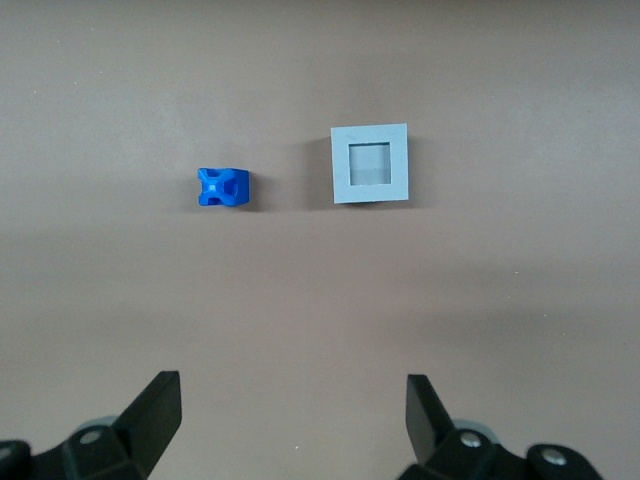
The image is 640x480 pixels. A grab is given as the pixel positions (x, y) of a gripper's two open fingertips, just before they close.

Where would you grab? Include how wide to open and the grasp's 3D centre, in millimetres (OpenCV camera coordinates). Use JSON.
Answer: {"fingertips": [[205, 212], [239, 162]], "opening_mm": 78, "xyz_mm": [-130, -68, 490]}

